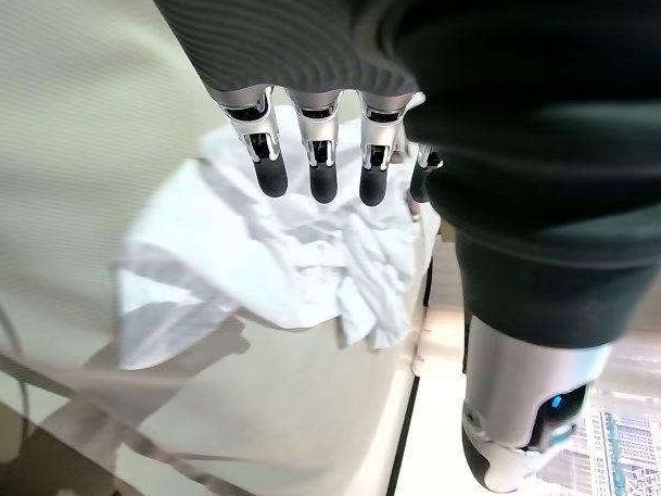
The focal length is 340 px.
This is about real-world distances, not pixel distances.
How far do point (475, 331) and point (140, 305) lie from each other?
0.237m

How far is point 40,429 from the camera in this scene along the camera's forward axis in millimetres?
313

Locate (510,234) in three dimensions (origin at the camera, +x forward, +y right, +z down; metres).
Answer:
(0.054, 0.030, -0.002)

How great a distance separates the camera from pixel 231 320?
278 millimetres

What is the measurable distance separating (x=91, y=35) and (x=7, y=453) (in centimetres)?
36.1

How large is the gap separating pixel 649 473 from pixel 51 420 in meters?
2.190

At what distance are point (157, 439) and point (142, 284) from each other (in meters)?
0.225

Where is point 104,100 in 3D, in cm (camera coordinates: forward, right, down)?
(20.3, -12.5, -8.2)

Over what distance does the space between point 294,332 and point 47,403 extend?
0.227 metres

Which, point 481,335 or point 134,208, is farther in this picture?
point 134,208

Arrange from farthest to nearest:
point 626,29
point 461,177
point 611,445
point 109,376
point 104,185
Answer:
point 611,445, point 109,376, point 104,185, point 461,177, point 626,29

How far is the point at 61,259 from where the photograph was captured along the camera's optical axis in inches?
8.61

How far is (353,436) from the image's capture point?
48.2 centimetres

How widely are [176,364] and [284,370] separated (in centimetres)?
10.5

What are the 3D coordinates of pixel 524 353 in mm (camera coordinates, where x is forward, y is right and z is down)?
(65, 39, 21)

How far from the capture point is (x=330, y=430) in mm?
432

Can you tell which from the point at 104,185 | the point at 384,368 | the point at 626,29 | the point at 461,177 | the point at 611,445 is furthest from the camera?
the point at 611,445

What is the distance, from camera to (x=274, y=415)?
0.358 m

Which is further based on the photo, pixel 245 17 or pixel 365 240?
pixel 365 240

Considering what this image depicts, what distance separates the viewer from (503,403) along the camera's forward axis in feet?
0.235

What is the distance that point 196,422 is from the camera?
0.336 meters

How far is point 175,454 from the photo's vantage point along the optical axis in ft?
1.273

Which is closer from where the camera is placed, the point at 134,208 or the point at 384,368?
the point at 134,208
